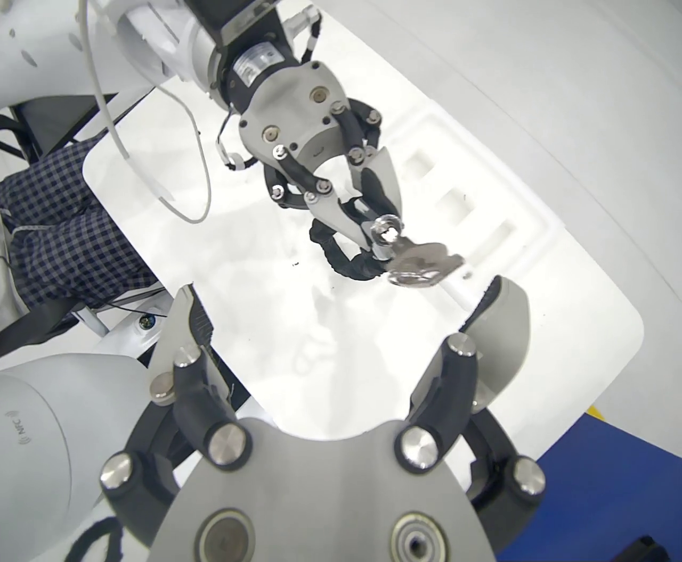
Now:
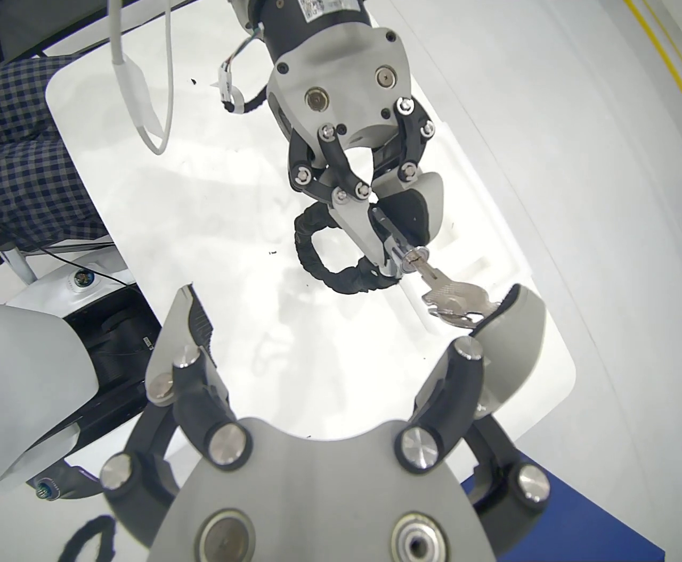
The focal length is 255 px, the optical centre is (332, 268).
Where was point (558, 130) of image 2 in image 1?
[571, 71]
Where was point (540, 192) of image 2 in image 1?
[568, 140]
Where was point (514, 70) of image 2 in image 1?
[507, 25]
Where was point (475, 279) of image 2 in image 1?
[502, 245]
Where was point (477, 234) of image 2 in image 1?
[495, 200]
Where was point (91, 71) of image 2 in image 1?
[115, 144]
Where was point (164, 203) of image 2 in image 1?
[197, 241]
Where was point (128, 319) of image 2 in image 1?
hidden
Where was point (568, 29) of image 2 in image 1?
out of view
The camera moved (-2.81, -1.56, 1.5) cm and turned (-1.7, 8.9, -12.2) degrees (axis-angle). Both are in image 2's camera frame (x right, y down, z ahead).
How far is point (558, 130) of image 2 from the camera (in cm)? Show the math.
Same point in image 1: (571, 71)
Lens distortion: too large to triangulate
Depth by eye: about 121.2 cm
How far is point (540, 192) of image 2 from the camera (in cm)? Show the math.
Same point in image 1: (568, 140)
Lens distortion: too large to triangulate
Depth by eye: about 117.4 cm
